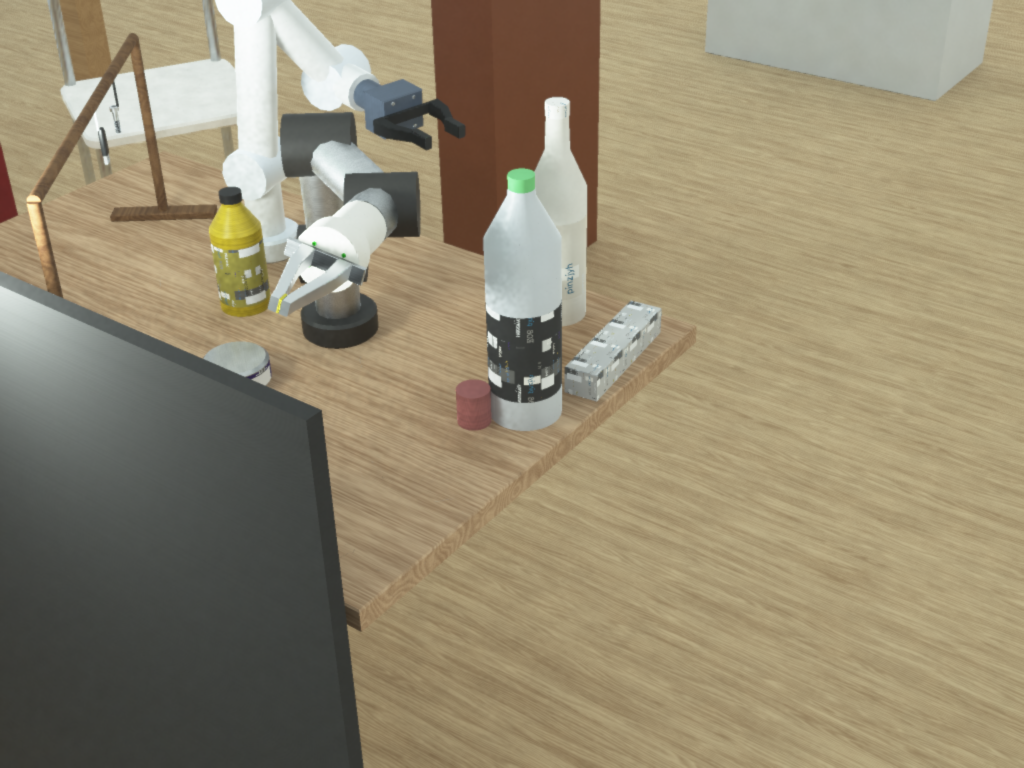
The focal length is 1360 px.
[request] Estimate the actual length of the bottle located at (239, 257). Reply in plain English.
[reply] around 0.18 meters
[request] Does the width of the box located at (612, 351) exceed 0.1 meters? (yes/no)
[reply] No
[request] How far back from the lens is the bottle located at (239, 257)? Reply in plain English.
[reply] About 1.80 meters.
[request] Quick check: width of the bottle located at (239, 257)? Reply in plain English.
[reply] Just about 0.07 meters.
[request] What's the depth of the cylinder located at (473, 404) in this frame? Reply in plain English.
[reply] I'd say 1.60 meters.
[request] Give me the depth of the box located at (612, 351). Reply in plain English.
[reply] Close to 1.69 meters.
